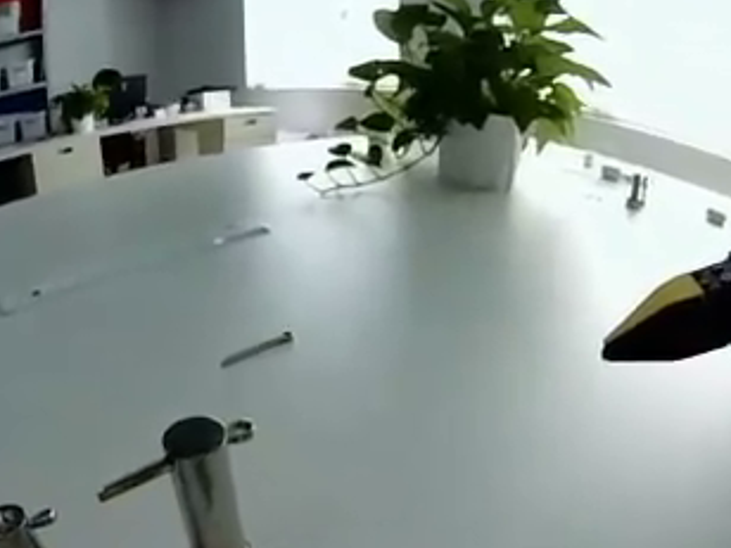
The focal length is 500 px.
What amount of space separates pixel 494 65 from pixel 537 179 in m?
0.35

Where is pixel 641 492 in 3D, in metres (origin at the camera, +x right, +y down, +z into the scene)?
(0.142, 0.098, 0.206)

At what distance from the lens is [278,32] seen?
3.74 m

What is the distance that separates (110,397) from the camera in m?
0.25

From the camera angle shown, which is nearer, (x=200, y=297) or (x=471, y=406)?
(x=471, y=406)

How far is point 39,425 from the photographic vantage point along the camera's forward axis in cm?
22.3

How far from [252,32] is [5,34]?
2.52m

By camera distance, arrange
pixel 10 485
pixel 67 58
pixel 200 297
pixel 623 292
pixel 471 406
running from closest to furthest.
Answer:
pixel 10 485, pixel 471 406, pixel 200 297, pixel 623 292, pixel 67 58

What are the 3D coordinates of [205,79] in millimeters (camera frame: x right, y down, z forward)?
(-1479, -1993, 4561)

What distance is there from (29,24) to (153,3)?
1.38 m

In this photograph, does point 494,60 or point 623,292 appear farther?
point 494,60

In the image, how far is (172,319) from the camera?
1.134 feet

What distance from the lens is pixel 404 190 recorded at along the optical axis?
76.0 centimetres

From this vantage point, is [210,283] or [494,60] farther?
[494,60]

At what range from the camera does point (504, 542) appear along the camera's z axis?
17.9 cm

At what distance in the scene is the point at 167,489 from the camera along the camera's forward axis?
0.19 metres

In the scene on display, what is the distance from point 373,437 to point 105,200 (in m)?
0.68

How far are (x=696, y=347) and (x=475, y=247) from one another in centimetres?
36.7

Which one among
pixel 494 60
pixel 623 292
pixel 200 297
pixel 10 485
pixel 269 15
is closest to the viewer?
pixel 10 485

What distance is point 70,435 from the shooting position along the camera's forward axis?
0.719 feet

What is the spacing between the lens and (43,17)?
3925mm

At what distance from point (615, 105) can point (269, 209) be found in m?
2.15

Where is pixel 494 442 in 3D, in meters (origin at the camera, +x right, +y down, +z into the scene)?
(0.067, 0.081, 0.238)
